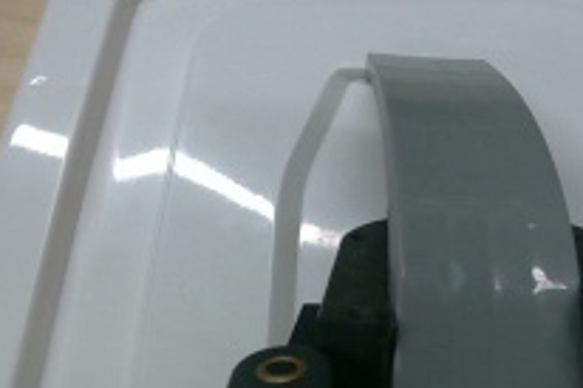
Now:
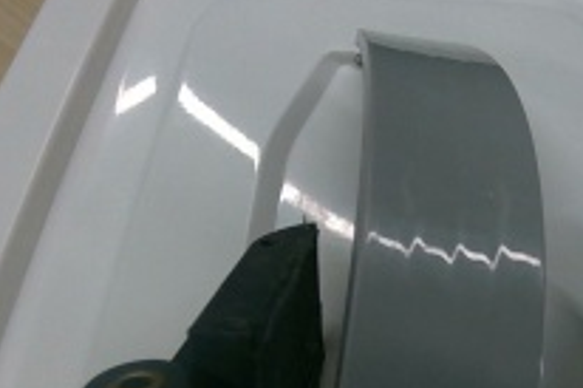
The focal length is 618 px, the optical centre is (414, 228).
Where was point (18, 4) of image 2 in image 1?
out of view
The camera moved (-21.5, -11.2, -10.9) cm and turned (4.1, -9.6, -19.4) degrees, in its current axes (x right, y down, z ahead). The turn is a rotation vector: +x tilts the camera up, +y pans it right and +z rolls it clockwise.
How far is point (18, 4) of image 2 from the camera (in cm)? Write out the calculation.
In image 1: out of view, so can't triangulate
Estimated depth ~ 37.6 cm
